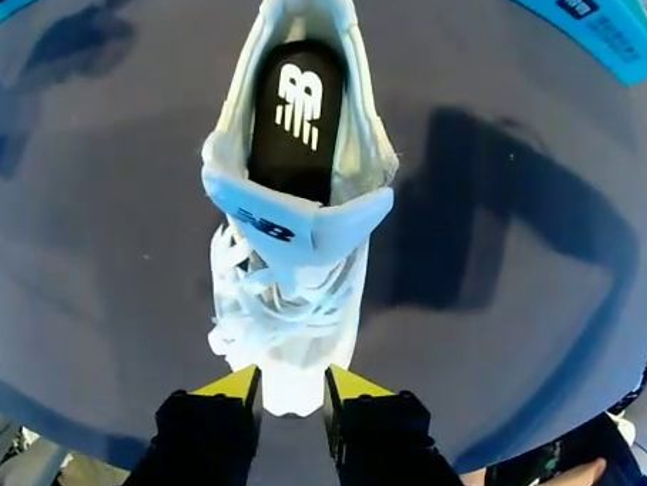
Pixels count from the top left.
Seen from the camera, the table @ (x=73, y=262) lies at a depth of 21.0cm.
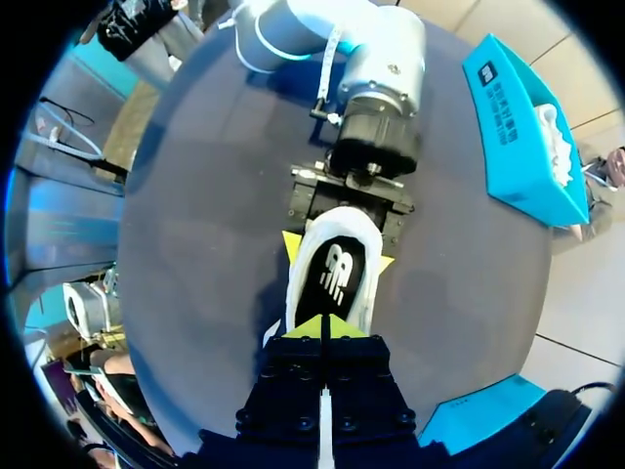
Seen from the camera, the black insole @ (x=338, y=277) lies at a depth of 21.1cm.
